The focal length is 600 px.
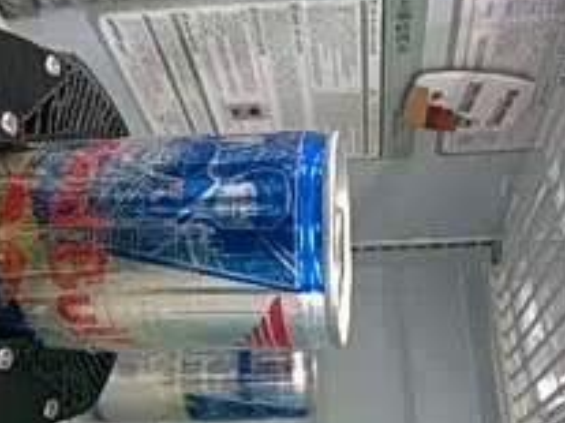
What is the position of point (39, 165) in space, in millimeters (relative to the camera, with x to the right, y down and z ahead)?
(-60, -11, 151)

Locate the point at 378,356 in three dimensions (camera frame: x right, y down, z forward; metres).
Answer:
(0.081, 0.122, 0.491)

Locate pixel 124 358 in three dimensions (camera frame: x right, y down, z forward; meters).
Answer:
(-0.088, 0.083, 0.332)

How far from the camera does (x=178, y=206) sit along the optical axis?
143mm

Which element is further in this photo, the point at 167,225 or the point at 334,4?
the point at 334,4

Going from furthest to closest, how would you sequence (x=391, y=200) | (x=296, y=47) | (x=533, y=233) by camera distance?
1. (x=391, y=200)
2. (x=533, y=233)
3. (x=296, y=47)

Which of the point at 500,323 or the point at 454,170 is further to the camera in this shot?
the point at 500,323

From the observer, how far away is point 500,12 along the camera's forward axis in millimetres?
284

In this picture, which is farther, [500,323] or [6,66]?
[500,323]

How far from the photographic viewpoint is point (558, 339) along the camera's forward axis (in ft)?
1.162

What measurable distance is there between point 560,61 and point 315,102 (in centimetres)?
13.4

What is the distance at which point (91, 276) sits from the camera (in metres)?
0.142

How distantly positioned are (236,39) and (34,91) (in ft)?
0.535

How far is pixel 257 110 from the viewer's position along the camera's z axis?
0.354 meters

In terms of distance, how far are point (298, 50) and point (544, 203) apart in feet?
0.581

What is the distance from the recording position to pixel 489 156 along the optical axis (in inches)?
15.07

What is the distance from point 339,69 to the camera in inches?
12.70

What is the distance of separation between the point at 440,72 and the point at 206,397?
0.711 ft

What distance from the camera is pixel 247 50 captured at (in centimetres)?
31.3

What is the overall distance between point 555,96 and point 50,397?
0.975 ft

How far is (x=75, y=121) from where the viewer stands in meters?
0.177

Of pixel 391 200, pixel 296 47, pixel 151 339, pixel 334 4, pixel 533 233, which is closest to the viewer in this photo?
pixel 151 339

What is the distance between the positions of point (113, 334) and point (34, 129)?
6.1 centimetres
